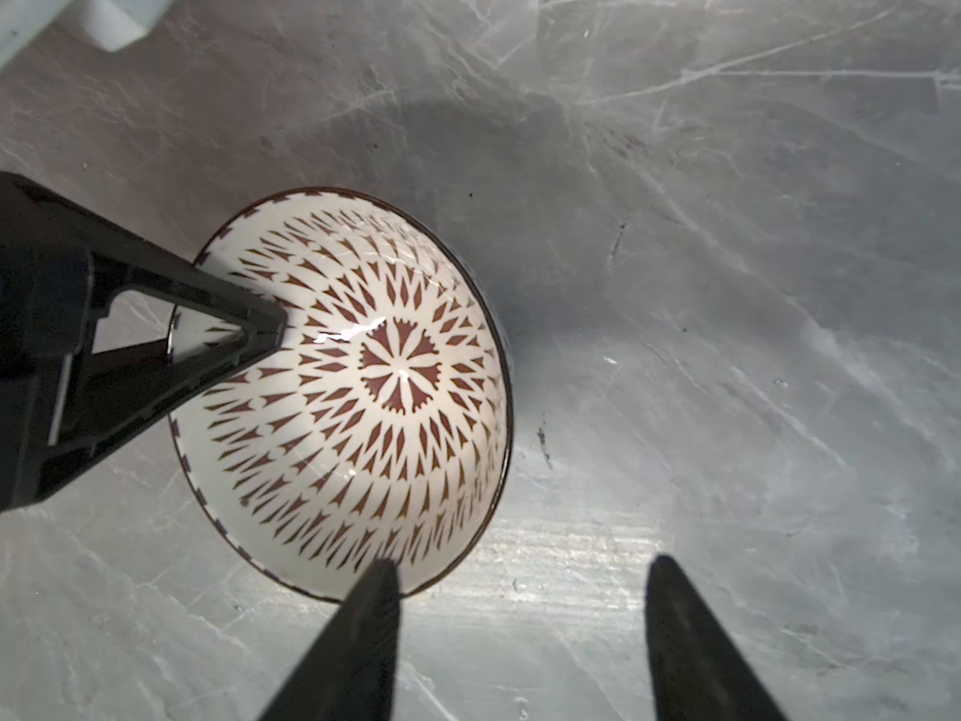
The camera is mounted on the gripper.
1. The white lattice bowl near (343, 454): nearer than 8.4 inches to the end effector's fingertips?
yep
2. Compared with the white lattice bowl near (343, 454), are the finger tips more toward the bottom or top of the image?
bottom
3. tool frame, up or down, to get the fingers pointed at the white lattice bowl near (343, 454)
down
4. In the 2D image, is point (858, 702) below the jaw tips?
yep
